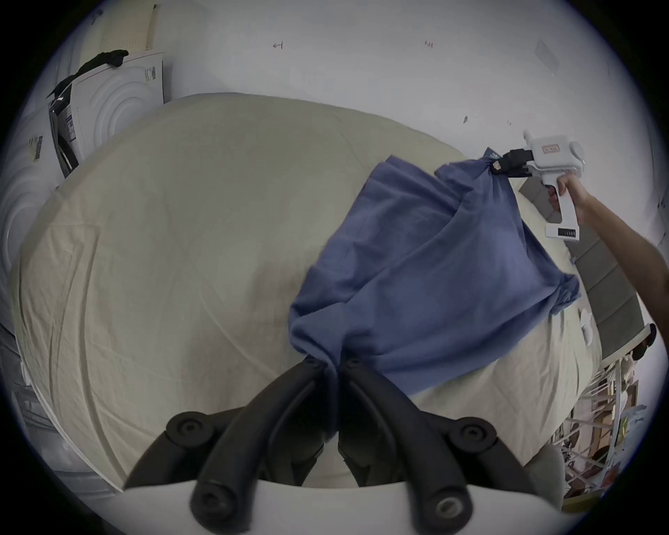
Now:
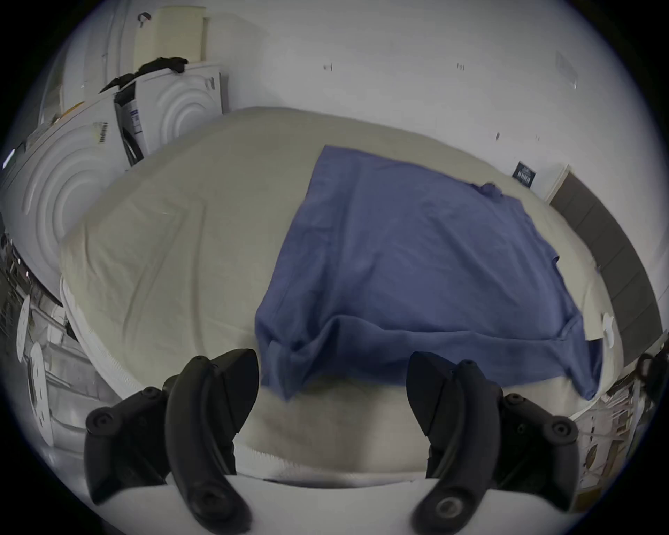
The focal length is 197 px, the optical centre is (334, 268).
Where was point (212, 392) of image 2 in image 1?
on the gripper
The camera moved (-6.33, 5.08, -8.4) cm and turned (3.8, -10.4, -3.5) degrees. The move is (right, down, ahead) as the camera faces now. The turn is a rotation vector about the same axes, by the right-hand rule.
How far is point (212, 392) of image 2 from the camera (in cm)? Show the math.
In image 1: it moves with the camera, so can't triangulate
Depth by eye ≈ 5.5 cm
